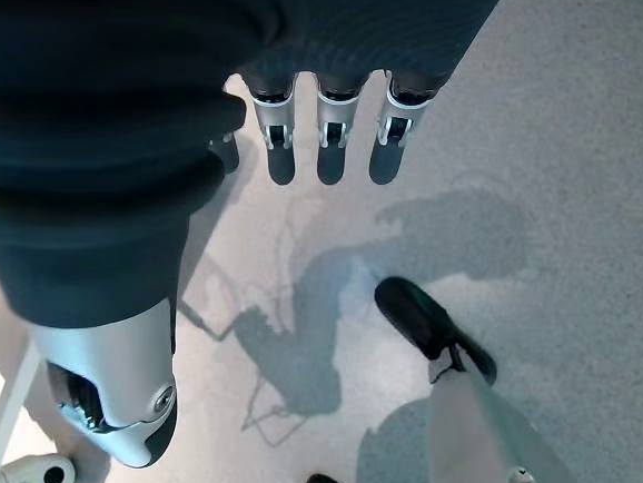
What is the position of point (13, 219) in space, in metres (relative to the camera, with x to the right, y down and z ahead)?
(-0.053, -0.004, 0.057)

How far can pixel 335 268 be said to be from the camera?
63.0cm

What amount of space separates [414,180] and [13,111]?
596 mm

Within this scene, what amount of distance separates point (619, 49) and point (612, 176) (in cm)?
18.4

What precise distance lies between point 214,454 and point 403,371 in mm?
418

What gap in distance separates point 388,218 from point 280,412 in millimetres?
401

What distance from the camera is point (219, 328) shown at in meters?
0.698

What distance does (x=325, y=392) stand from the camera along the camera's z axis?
612mm

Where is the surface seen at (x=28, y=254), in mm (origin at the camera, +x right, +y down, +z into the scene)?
(-58, 3, 66)

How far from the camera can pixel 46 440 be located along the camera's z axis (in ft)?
2.888

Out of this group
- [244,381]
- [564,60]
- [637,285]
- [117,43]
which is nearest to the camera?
[117,43]

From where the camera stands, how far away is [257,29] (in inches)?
2.71

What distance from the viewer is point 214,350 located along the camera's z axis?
0.697m

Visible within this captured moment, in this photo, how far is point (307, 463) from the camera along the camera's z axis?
0.609 meters

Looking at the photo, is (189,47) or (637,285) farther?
(637,285)

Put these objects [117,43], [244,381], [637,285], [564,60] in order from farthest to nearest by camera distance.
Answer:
[244,381]
[564,60]
[637,285]
[117,43]

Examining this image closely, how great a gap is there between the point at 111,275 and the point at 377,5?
0.080 meters

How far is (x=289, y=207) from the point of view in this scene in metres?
0.670

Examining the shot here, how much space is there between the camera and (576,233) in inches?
20.91

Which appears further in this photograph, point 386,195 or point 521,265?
point 386,195

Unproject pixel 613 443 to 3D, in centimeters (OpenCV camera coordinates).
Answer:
(39.1, 27.2, 49.2)

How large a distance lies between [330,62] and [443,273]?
53.0 centimetres

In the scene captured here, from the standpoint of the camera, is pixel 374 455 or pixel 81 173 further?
pixel 374 455
